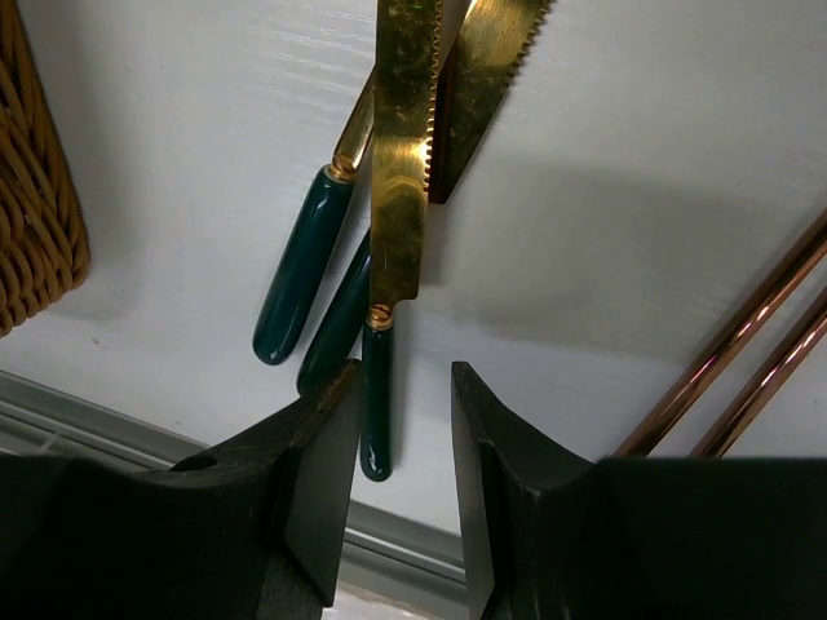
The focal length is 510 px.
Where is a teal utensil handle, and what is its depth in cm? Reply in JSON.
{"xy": [317, 226], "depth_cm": 14.6}
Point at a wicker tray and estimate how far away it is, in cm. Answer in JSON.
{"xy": [44, 246], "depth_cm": 17.1}
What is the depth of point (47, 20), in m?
0.149
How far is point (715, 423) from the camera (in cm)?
15.2
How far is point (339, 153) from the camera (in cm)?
13.7
